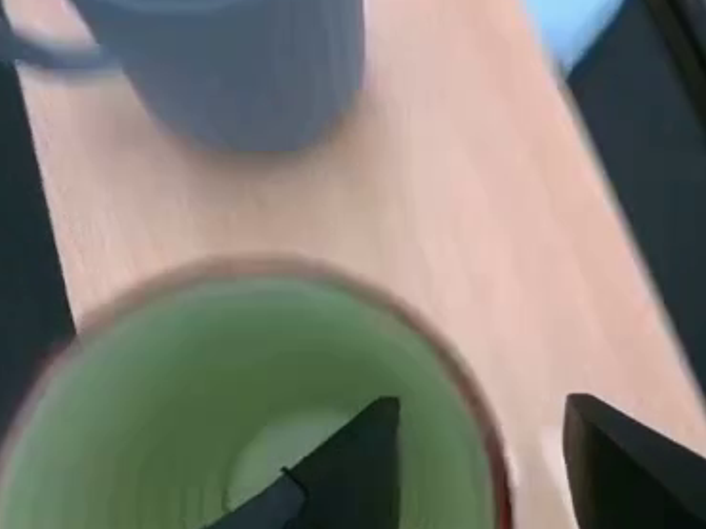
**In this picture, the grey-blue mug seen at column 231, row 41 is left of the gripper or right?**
left

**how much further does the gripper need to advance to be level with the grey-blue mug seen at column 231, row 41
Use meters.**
0.088

